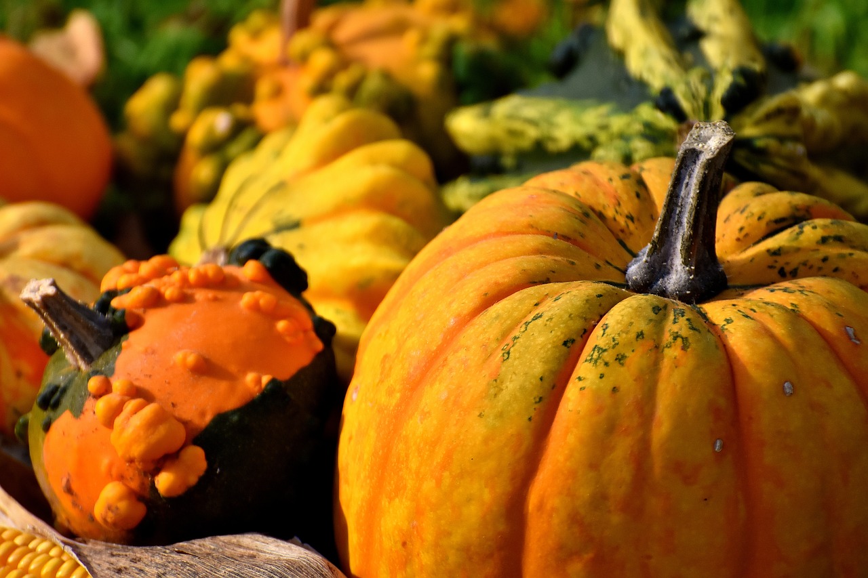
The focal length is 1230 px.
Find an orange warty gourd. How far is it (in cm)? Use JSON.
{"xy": [188, 402], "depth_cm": 39.1}
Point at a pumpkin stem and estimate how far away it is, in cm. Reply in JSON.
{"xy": [687, 223], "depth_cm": 36.9}
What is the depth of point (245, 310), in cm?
41.5
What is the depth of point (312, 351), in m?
0.421
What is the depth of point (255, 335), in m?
0.409
